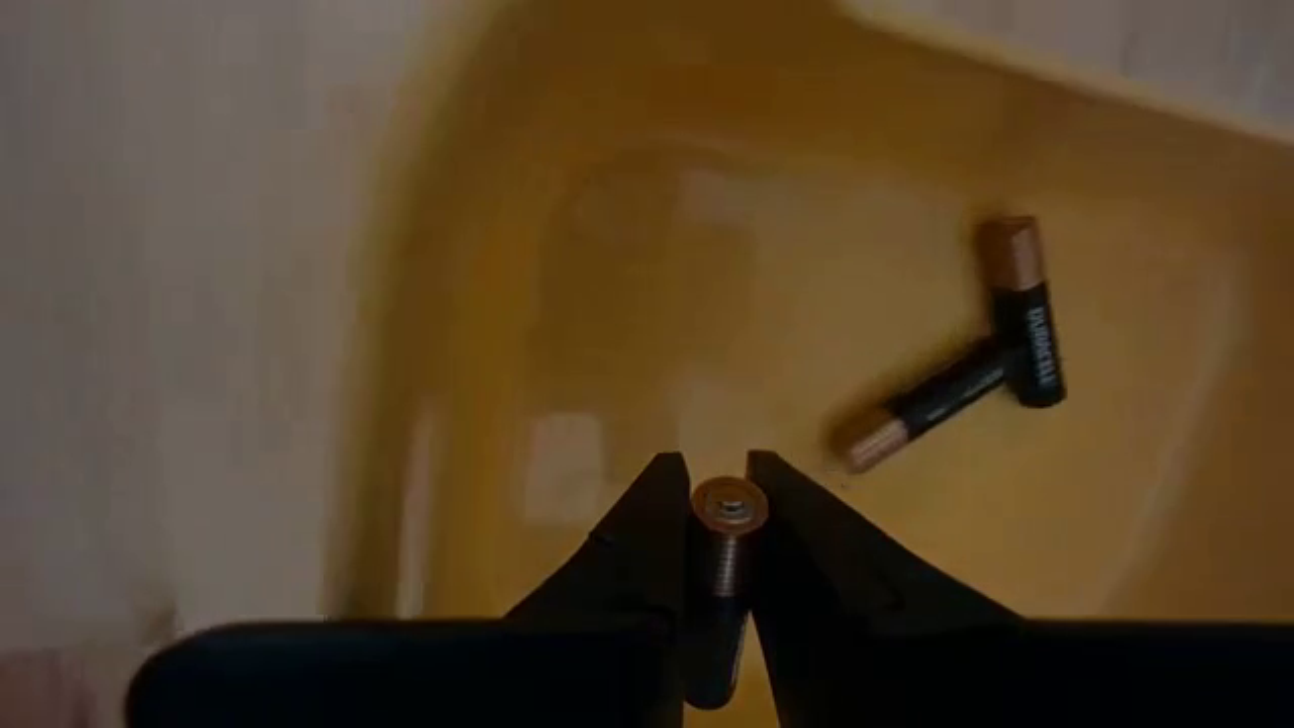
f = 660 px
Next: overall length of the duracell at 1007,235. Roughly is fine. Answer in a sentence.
The longest visible dimension of the duracell at 1007,235 is 4 cm.
